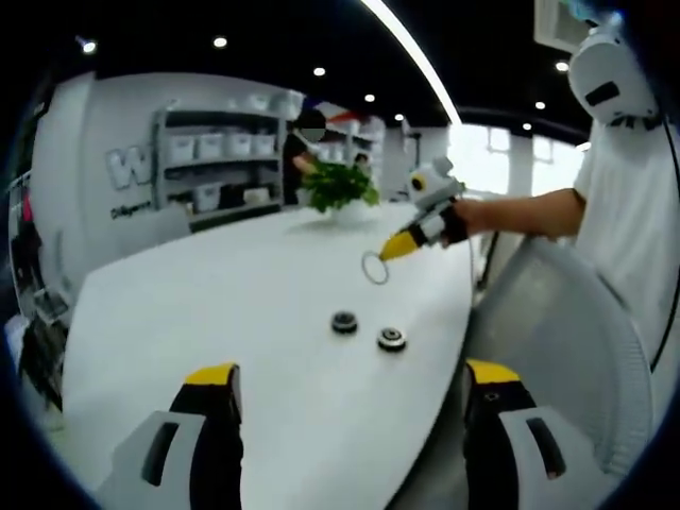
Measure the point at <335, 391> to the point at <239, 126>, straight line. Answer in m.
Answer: Approx. 2.996 meters.
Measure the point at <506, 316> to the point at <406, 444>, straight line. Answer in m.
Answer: Approx. 0.248 meters.
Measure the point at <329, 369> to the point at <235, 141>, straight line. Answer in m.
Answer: Approx. 2.329 meters.
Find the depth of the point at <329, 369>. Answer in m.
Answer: Approx. 0.274 meters.
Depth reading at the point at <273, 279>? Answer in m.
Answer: Approx. 0.516 meters.
